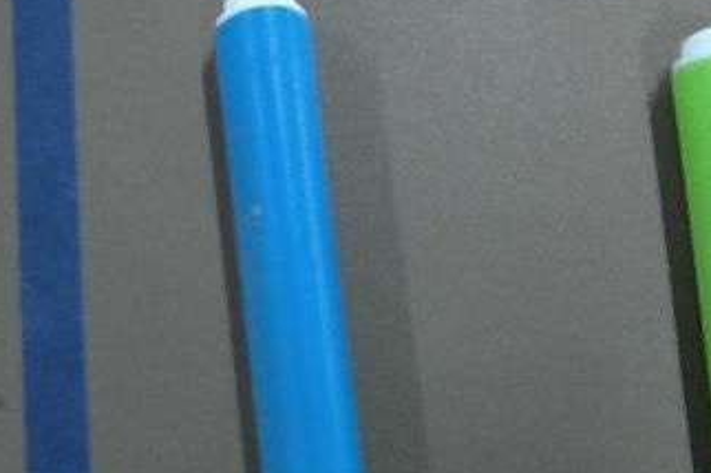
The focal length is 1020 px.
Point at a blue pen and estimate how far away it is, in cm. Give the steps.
Pixel: (301, 372)
Edge pixels: (251, 389), (350, 378)
Size in pixels = √((350 - 251)² + (389 - 378)²) = 100 px
Actual size ≈ 1.5 cm
Distance = focal length × actual size / size in pixels = 1020 × 1.5 / 100 = 15.3 cm
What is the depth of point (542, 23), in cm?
17.6
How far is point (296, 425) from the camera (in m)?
0.15
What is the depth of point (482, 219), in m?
0.17
